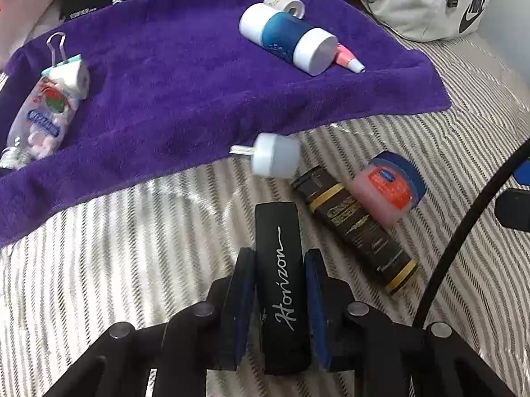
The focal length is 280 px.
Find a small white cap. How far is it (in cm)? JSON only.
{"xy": [277, 156], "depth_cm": 13.5}
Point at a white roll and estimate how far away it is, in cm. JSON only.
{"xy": [284, 4], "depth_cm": 22.0}
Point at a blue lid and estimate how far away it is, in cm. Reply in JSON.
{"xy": [409, 169], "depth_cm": 14.0}
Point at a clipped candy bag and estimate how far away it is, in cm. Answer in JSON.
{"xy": [47, 112], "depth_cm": 12.6}
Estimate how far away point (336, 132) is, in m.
0.17
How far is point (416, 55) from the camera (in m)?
0.17
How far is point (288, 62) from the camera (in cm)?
19.8
